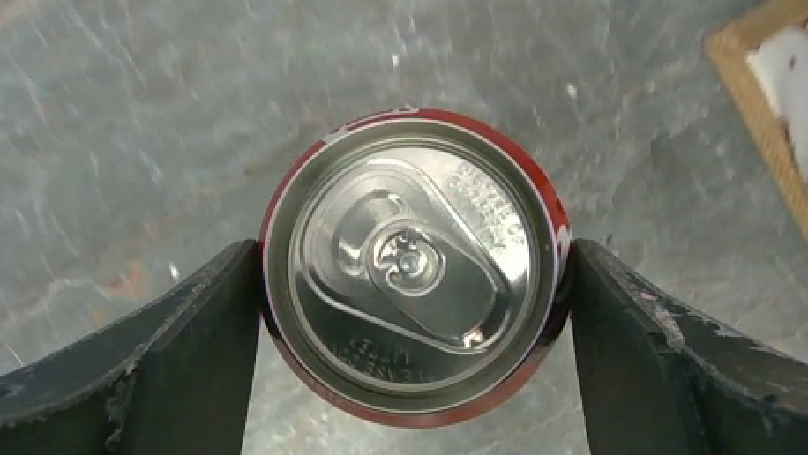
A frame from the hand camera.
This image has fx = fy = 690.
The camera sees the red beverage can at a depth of 0.128 meters.
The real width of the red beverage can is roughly 0.056 meters.
